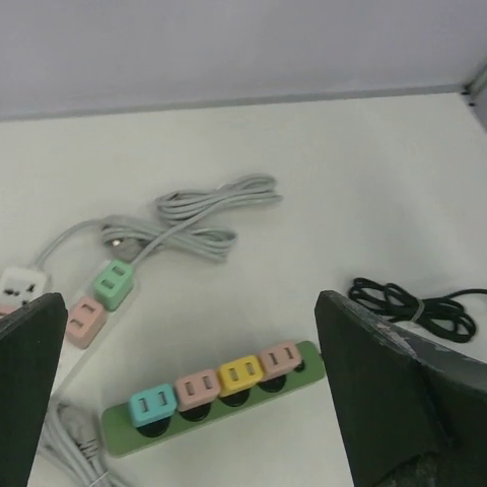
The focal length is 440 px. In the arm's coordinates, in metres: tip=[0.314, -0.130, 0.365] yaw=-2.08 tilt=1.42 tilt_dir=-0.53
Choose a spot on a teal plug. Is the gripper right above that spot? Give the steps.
Teal plug: pixel (112, 284)
Going straight down, the gripper lands at: (141, 431)
Gap right in the image ≈ -0.041 m
Gap up in the image ≈ 0.134 m
Image right, in the arm's axes = (cos(yaw), sin(yaw)) = (cos(-2.08), sin(-2.08)) = (-0.487, -0.873)
Image up, in the arm's axes = (-sin(yaw), cos(yaw)) = (0.873, -0.487)
Move = gap right * image right + gap up * image up = -0.041 * (-0.487, -0.873) + 0.134 * (0.873, -0.487) = (0.137, -0.029) m
Goal = tip + move = (0.314, -0.130) + (0.137, -0.029) = (0.451, -0.159) m
Length of the move = sqrt(0.137^2 + (-0.029)^2) = 0.140 m
Lined up (within 0.02 m)? 0.140 >= 0.02, so no
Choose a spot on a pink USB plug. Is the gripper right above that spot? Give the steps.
Pink USB plug: pixel (88, 315)
Going straight down, the gripper lands at: (141, 431)
Gap right in the image ≈ -0.060 m
Gap up in the image ≈ 0.098 m
Image right, in the arm's axes = (cos(yaw), sin(yaw)) = (cos(-2.08), sin(-2.08)) = (-0.487, -0.873)
Image up, in the arm's axes = (-sin(yaw), cos(yaw)) = (0.873, -0.487)
Move = gap right * image right + gap up * image up = -0.060 * (-0.487, -0.873) + 0.098 * (0.873, -0.487) = (0.115, 0.005) m
Goal = tip + move = (0.314, -0.130) + (0.115, 0.005) = (0.429, -0.125) m
Length of the move = sqrt(0.115^2 + 0.005^2) = 0.115 m
Lined up (within 0.02 m)? 0.115 >= 0.02, so no
